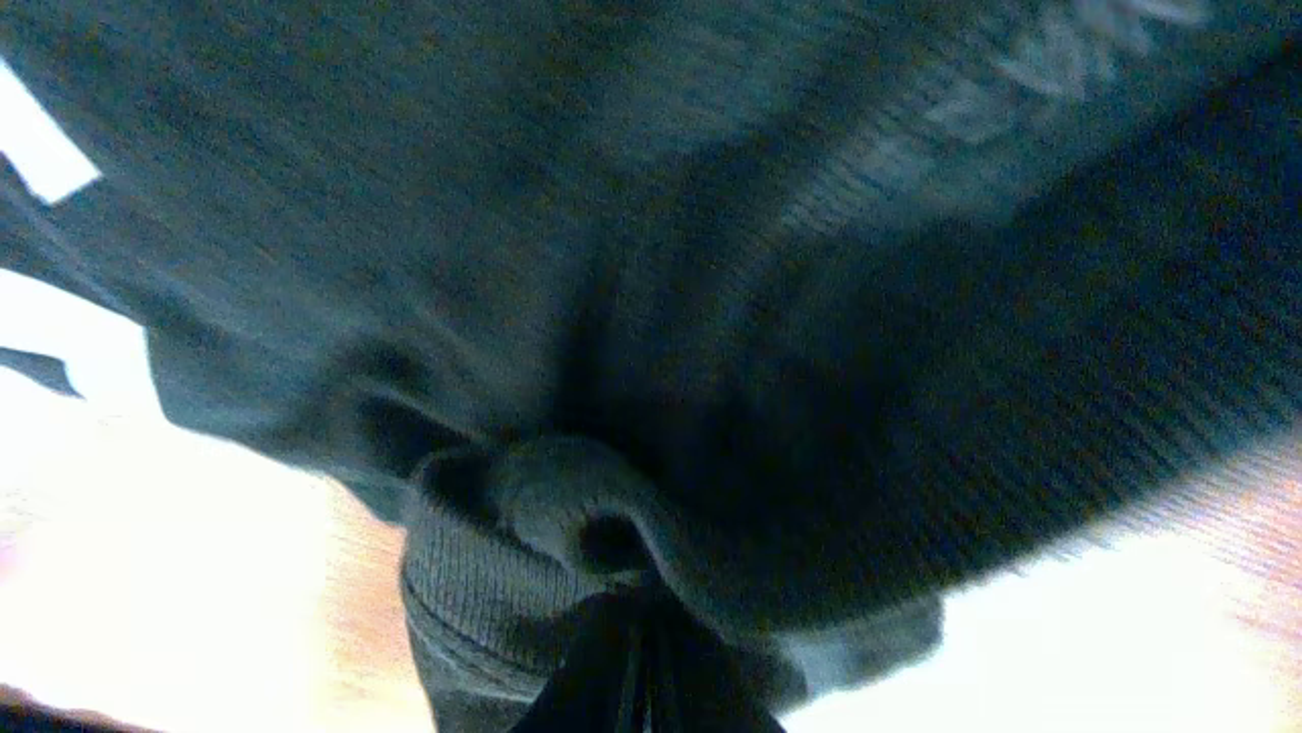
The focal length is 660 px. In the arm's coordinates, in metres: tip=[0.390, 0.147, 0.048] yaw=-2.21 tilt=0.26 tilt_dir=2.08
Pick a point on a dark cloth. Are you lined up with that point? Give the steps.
Dark cloth: pixel (847, 251)
Where the gripper would land: (675, 367)
Offset right in the image ≈ 0.030 m
Offset up in the image ≈ 0.028 m
Image right, in the arm's axes = (cos(yaw), sin(yaw)) = (cos(-2.21), sin(-2.21)) = (-0.597, -0.803)
Image up, in the arm's axes = (-sin(yaw), cos(yaw)) = (0.803, -0.597)
Move = offset right * image right + offset up * image up = 0.030 * (-0.597, -0.803) + 0.028 * (0.803, -0.597) = (0.005, -0.041) m
New position = tip + move = (0.390, 0.147) + (0.005, -0.041) = (0.395, 0.106) m
Length of the move = sqrt(0.005^2 + (-0.041)^2) = 0.041 m
Lined up (within 0.02 m)? 0.041 >= 0.02, so no
